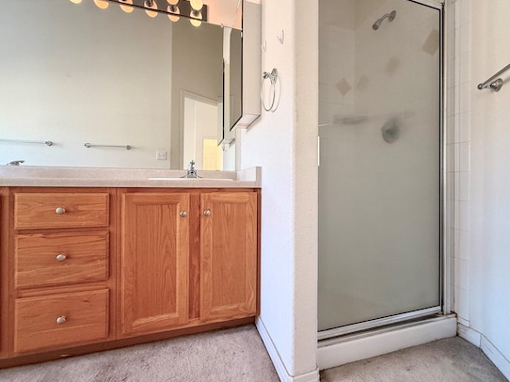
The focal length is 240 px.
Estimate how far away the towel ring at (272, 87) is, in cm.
114.5
